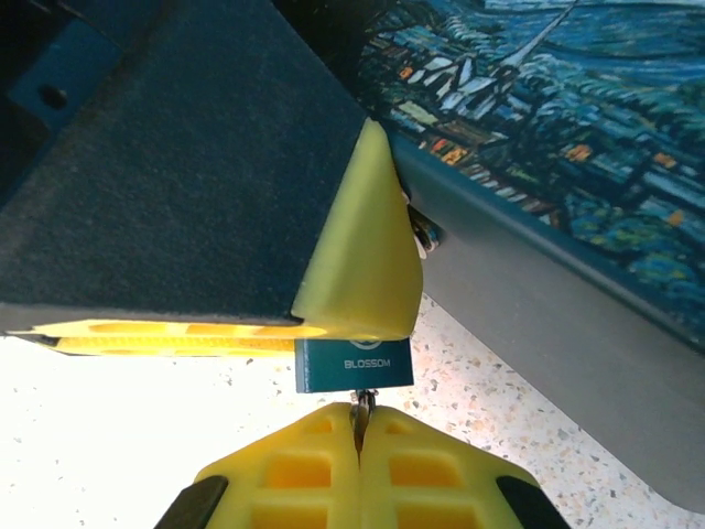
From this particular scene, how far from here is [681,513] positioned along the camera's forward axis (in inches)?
6.34

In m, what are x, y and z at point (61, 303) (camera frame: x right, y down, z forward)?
(-0.031, 0.004, 0.045)

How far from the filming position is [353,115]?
68mm

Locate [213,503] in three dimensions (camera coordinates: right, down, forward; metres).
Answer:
(-0.019, 0.032, 0.058)

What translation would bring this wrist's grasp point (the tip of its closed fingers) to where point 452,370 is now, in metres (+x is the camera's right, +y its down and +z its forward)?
(0.038, 0.007, 0.082)

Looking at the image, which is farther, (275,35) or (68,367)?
(68,367)

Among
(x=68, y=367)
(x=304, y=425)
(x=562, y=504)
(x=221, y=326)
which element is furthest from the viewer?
(x=68, y=367)

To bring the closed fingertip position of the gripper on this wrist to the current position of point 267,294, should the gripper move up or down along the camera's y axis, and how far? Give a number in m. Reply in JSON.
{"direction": "up", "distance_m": 0.031}

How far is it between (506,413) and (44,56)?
0.176m

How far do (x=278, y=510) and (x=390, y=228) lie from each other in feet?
0.148

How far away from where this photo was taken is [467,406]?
0.173 metres

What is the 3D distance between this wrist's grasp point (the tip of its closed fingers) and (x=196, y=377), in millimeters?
112

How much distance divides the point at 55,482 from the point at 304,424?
0.163m

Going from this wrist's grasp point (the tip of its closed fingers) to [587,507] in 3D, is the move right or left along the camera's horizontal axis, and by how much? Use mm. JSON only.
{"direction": "right", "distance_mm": 88}

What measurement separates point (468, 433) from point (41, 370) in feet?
0.605

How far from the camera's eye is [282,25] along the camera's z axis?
0.064m

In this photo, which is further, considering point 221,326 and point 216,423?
point 216,423

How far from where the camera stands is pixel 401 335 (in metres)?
0.082

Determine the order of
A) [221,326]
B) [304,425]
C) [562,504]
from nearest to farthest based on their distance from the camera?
1. [221,326]
2. [304,425]
3. [562,504]

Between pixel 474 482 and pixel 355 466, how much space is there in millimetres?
18

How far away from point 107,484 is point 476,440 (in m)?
0.152

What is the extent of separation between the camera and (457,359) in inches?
6.92

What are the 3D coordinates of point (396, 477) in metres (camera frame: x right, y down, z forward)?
(0.007, 0.035, 0.072)

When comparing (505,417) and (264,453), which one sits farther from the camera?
(505,417)

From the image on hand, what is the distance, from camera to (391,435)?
7.7 cm

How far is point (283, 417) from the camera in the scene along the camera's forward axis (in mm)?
177

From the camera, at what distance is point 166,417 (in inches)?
7.08
